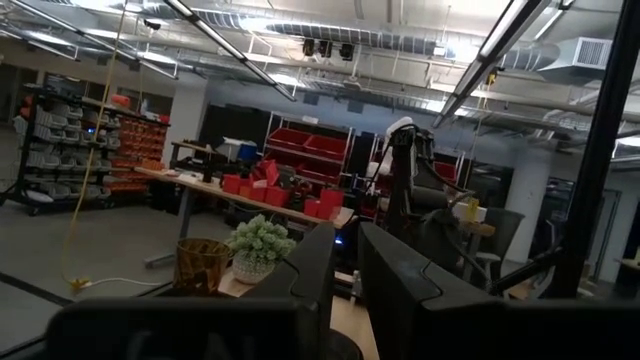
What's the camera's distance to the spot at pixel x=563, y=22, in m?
~2.94 metres

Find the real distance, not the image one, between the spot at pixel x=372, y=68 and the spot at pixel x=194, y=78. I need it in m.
~2.90 metres

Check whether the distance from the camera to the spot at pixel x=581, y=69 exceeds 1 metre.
yes

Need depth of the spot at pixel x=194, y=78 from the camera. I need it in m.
~5.27 metres

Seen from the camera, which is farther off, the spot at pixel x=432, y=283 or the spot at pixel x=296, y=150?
the spot at pixel x=296, y=150

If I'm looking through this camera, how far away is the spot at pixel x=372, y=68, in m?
~4.49 metres

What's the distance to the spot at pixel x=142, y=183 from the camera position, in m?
~4.56 metres

